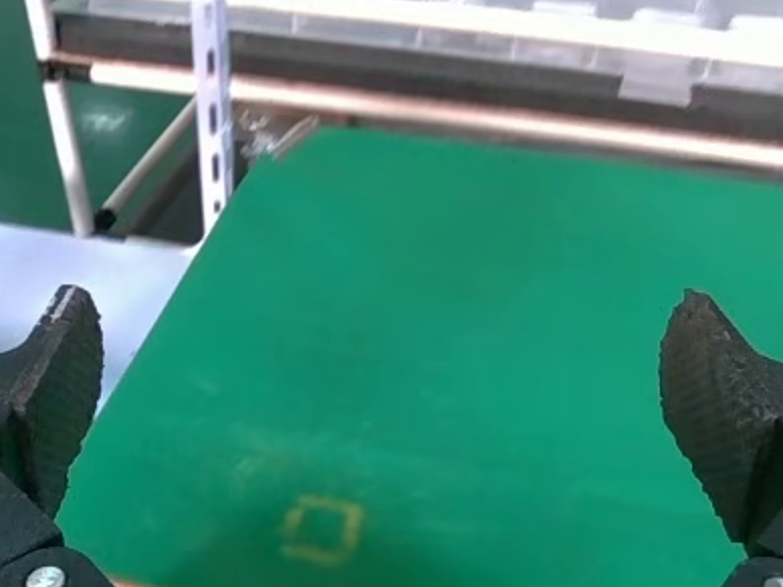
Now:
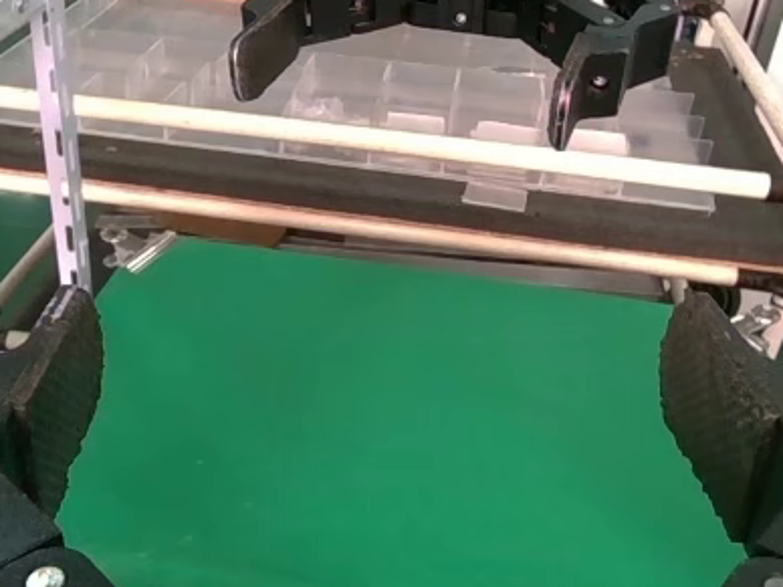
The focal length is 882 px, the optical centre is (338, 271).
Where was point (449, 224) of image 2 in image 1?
[605, 118]
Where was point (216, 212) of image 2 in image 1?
[349, 108]
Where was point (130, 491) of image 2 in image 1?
[298, 371]
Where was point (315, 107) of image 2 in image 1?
out of view
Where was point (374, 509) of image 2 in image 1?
[565, 398]
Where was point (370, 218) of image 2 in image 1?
[516, 113]
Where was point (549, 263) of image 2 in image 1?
[711, 164]
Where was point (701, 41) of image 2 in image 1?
out of view
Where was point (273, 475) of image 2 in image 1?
[450, 360]
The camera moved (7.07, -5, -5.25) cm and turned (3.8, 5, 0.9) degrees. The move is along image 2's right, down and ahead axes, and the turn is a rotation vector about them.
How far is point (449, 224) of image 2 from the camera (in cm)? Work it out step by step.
Same point in image 1: (605, 118)
Lens distortion: small
Corrected for the turn = (605, 118) rotated by (-3.8, -5, -0.9) degrees = (519, 177)
Shift in x = 519 - 449 = 70 px
Pixels from centre = 519 - 338 = 181 px
Depth = (focal length * move right - pixels from centre * move ahead) / shift = (882 * 7.07 - 181 * (-5.25)) / 70 = (6235.74 - (-950.25)) / 70 = 7185.99 / 70 = 102.7 cm
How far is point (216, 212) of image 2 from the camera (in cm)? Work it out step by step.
Same point in image 1: (349, 108)
Lens distortion: small
Corrected for the turn = (349, 108) rotated by (-3.8, -5, -0.9) degrees = (270, 168)
Shift in x = 270 - 216 = 54 px
Pixels from centre = 270 - 338 = -68 px
Depth = (focal length * move right - pixels from centre * move ahead) / shift = (882 * 7.07 - (-68) * (-5.25)) / 54 = (6235.74 - 357) / 54 = 5878.74 / 54 = 108.9 cm
